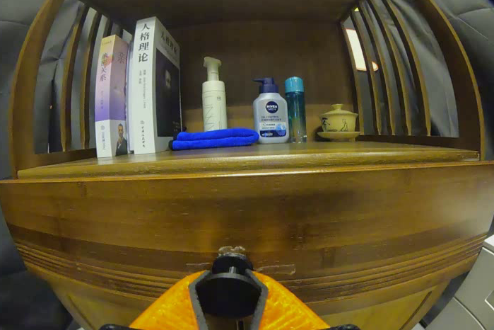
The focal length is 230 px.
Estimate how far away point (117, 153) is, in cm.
32.9
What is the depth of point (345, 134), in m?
0.391
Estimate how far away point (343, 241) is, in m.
0.160
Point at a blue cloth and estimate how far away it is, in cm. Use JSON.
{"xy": [239, 137], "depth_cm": 35.5}
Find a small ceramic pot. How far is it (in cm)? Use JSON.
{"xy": [339, 120], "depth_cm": 39.1}
